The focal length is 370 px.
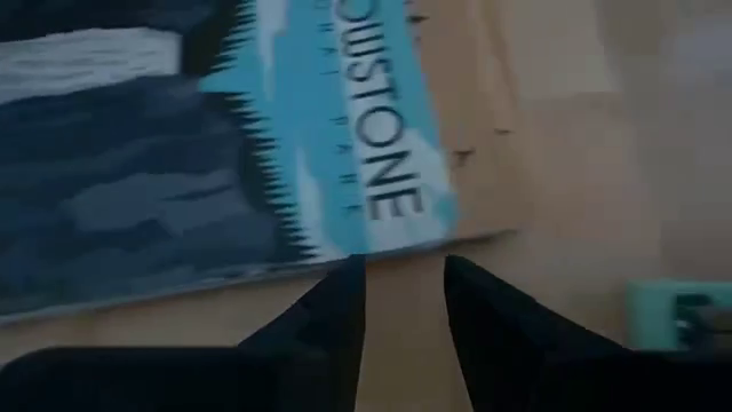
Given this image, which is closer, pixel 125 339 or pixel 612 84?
pixel 125 339

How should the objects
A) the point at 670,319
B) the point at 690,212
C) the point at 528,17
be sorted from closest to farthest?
the point at 670,319 < the point at 690,212 < the point at 528,17

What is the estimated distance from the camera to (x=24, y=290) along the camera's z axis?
0.12 metres

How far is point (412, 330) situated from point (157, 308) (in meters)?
0.10

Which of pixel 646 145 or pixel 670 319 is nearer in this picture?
pixel 670 319

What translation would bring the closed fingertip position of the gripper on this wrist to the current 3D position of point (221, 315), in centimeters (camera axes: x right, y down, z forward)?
(-6.6, 2.2, 3.0)

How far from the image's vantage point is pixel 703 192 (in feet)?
0.48

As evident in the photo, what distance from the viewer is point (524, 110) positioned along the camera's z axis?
158 millimetres

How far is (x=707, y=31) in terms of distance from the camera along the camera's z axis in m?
0.17

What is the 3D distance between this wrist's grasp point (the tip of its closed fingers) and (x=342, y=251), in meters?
0.02

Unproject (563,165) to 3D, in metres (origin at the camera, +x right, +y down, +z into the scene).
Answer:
(0.079, -0.017, 0.151)

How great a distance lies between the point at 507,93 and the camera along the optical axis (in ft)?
0.52

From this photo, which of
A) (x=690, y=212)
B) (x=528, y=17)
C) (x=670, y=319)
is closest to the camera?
(x=670, y=319)

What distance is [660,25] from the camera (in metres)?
0.17

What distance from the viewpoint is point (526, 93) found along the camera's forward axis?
160 mm

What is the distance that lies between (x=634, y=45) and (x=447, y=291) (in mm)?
152

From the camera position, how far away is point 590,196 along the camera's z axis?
0.15m

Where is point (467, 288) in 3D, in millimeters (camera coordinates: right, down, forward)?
(22, 18, 84)

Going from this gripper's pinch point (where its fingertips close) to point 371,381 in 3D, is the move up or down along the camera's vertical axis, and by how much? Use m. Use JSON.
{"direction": "down", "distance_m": 0.043}

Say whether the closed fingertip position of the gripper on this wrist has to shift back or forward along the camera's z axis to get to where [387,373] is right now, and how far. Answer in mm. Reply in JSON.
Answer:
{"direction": "forward", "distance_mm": 23}

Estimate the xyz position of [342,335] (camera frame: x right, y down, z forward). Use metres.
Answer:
(-0.005, 0.022, 0.064)

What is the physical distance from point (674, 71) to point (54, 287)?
0.848ft

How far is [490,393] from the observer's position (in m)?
0.07

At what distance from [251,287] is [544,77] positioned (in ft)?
0.50

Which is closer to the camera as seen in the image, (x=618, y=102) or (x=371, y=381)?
(x=371, y=381)

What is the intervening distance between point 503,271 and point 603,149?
0.222 ft

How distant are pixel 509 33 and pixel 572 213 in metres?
0.09
